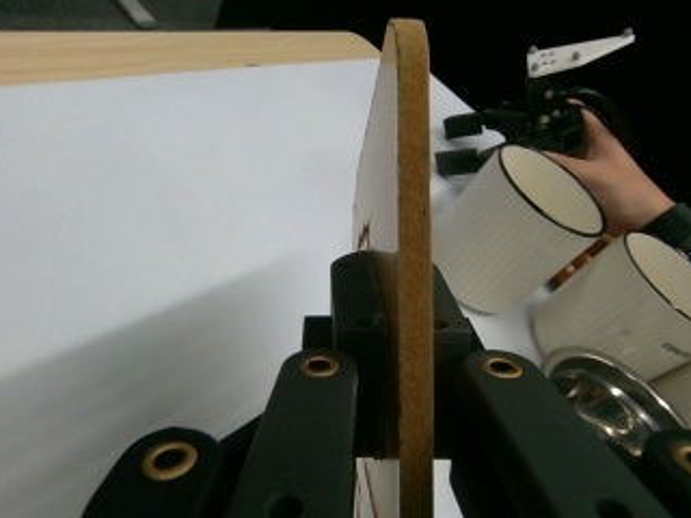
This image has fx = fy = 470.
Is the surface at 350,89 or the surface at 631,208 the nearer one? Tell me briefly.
The surface at 631,208.

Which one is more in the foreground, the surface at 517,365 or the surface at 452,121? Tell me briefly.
That would be the surface at 517,365.

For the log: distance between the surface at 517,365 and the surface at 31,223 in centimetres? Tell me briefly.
They're about 26cm apart.

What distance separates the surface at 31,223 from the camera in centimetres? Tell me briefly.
That's 24cm.

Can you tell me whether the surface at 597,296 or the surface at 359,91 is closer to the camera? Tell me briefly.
The surface at 597,296 is closer.

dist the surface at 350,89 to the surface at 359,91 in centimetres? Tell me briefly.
Around 1cm, point to point.

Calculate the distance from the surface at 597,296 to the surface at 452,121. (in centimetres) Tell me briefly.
About 26cm.

